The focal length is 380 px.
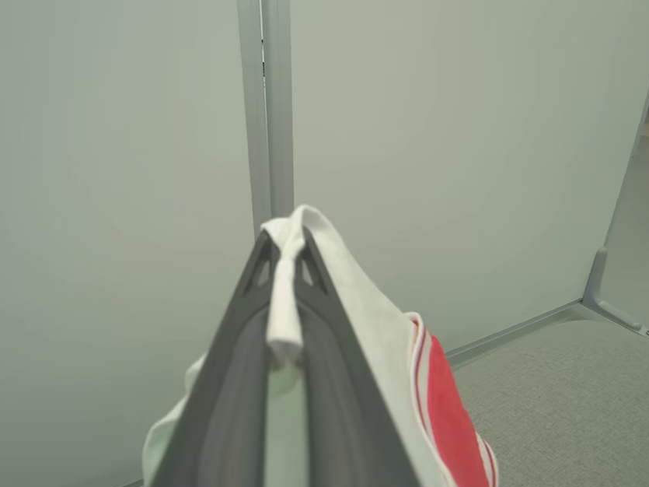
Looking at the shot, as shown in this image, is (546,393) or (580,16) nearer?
(546,393)

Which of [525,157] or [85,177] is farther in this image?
[525,157]

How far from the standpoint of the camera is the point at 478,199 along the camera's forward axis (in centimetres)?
68.5

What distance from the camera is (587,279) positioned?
1.040m

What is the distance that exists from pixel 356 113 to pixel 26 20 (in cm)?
36.9

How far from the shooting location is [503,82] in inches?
23.86

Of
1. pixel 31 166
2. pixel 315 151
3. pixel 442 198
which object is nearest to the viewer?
pixel 31 166

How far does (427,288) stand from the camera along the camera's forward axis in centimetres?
70.9

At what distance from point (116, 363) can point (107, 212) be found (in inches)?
8.03

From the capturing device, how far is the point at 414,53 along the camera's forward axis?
0.504 metres

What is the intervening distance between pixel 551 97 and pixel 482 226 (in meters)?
0.248

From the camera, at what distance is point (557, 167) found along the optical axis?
774 millimetres

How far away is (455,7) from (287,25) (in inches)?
9.79

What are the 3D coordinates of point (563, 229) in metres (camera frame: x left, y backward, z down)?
(-0.510, -0.877, -0.033)

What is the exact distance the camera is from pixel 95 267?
0.399m

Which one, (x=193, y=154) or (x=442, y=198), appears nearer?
(x=193, y=154)

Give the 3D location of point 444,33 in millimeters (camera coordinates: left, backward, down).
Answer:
(-163, -516, -284)

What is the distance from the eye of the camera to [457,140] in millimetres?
603

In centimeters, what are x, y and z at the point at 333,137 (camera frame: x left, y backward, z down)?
(-1.1, -48.7, -13.7)

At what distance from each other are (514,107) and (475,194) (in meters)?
0.152

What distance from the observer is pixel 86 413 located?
0.468 meters

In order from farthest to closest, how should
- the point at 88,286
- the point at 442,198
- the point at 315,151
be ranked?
the point at 442,198, the point at 315,151, the point at 88,286

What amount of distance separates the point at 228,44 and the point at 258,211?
196mm
